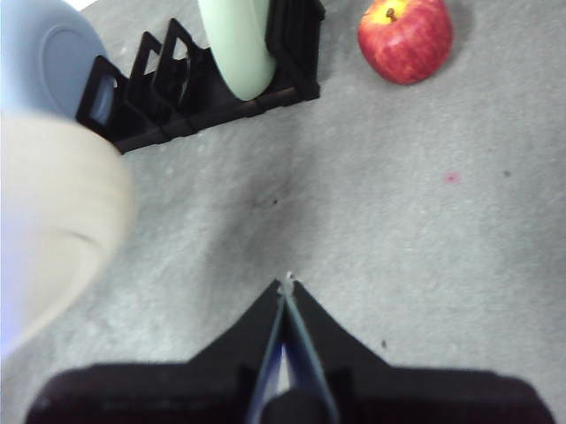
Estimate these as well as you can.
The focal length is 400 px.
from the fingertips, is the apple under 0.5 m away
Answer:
Yep
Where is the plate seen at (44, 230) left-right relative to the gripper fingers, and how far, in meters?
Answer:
left by 0.13
